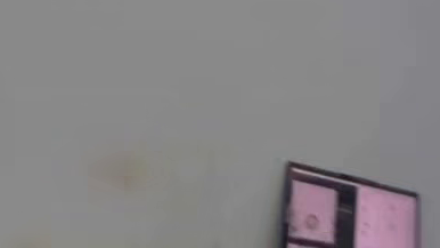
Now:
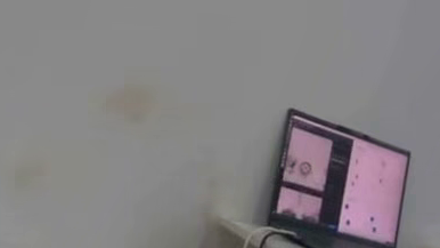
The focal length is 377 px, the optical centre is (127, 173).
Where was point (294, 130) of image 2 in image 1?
[295, 183]
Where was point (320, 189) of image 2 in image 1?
[330, 241]
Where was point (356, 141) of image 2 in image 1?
[360, 187]
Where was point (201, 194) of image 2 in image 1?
out of view
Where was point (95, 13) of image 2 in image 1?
[82, 87]
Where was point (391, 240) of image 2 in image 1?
out of view
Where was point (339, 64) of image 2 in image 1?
[332, 113]
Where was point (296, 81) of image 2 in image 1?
[291, 134]
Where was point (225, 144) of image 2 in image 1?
[225, 204]
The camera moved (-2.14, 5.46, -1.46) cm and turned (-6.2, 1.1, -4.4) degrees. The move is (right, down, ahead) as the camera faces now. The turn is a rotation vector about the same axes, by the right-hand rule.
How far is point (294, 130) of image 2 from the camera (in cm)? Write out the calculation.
Match in image 1: (295, 183)
Lens distortion: small
With the camera's turn undone = (295, 183) rotated by (6.2, -1.1, 4.4) degrees = (287, 155)
Disparity in y = 155 - 130 = 25 px
Pixels from centre = 155 - 173 = -18 px
Depth = (focal length * move down - pixels from centre * move ahead) / disparity = (377 * 5.46 - (-18) * (-1.46)) / 25 = (2058.42 - 26.28) / 25 = 2032.14 / 25 = 81.3 cm
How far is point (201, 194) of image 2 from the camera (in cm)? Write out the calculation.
Match in image 1: out of view, so can't triangulate
Depth ≈ 78.0 cm
